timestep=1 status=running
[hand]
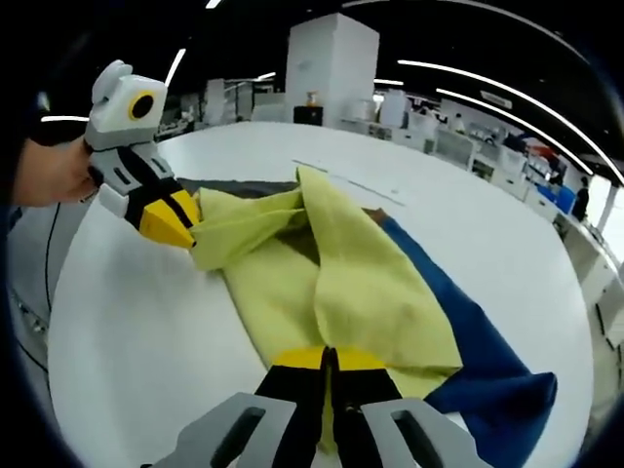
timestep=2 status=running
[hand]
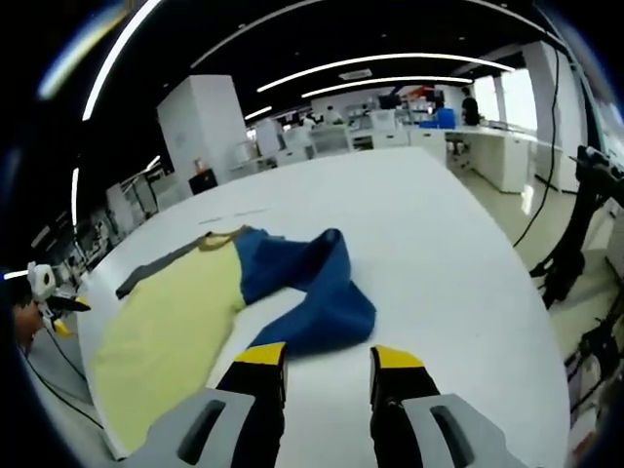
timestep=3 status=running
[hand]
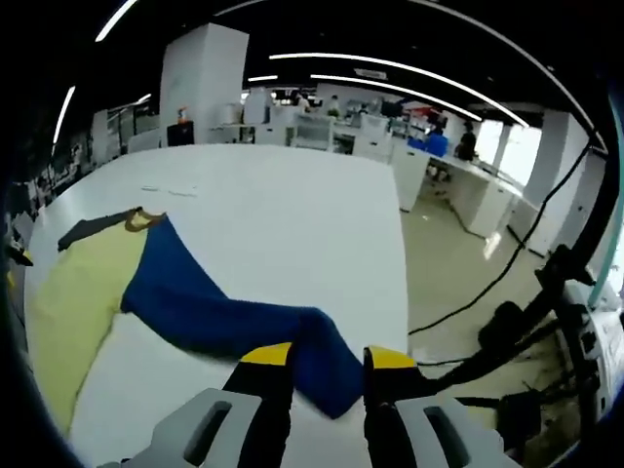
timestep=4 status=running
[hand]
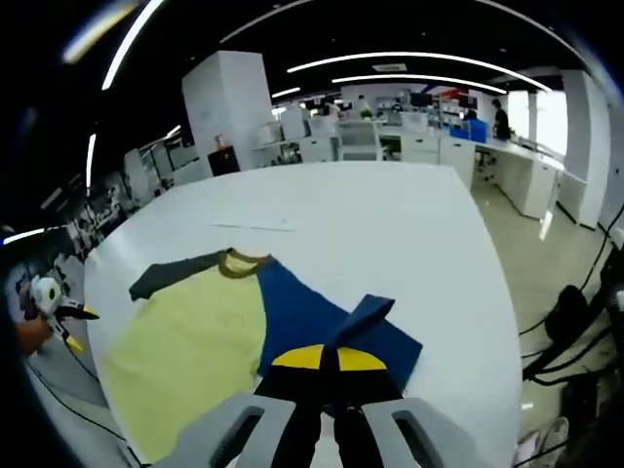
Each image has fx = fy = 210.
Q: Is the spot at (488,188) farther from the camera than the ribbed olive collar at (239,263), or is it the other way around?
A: The spot at (488,188), it's more distant.
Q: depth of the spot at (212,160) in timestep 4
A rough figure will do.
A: Looks like 242 centimetres.
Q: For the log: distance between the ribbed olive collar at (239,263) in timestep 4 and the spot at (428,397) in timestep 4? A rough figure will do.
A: Roughly 37 centimetres.
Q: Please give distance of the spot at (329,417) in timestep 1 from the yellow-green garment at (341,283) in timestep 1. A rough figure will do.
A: Around 9 centimetres, point to point.
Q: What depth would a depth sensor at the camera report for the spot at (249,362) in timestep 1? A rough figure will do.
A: The depth is 11 centimetres.
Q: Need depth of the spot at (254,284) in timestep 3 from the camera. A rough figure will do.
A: About 23 centimetres from the camera.
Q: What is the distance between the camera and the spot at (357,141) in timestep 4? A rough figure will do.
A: It's about 197 centimetres away.
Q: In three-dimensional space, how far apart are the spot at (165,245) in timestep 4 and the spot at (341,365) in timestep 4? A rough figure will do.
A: approx 69 centimetres
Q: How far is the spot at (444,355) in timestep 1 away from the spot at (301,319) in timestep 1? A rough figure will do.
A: Around 9 centimetres.
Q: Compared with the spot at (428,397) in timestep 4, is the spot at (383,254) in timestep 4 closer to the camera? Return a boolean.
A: False
